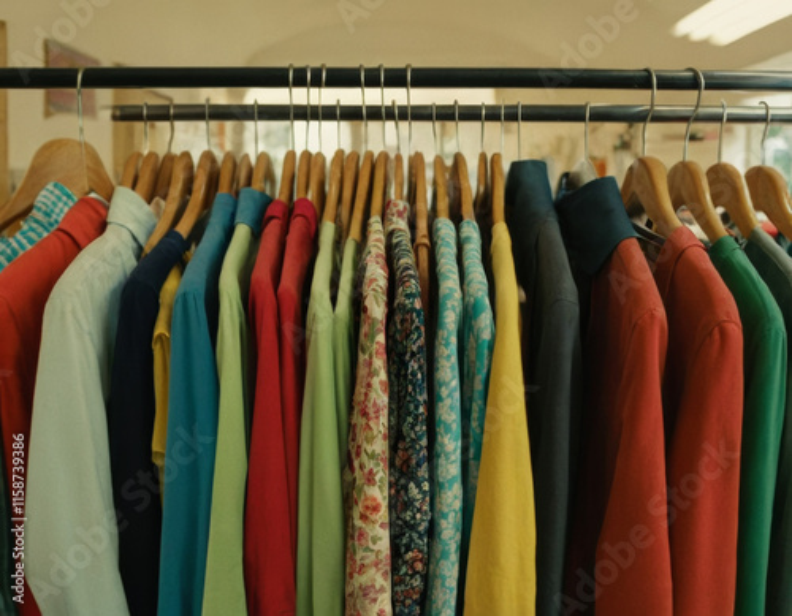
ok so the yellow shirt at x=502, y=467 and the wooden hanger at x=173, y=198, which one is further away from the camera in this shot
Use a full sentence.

When the yellow shirt at x=502, y=467 and the wooden hanger at x=173, y=198 are compared by camera distance, the farther is the wooden hanger.

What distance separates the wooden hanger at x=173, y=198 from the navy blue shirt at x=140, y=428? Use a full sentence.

The wooden hanger at x=173, y=198 and the navy blue shirt at x=140, y=428 are 39.0 cm apart.

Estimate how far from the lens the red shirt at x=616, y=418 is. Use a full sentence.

The camera is separated from the red shirt at x=616, y=418 by 108.8 cm.

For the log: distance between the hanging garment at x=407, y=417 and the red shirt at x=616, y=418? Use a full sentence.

In the real scene, the hanging garment at x=407, y=417 and the red shirt at x=616, y=418 are separated by 26.3 cm, point to point.

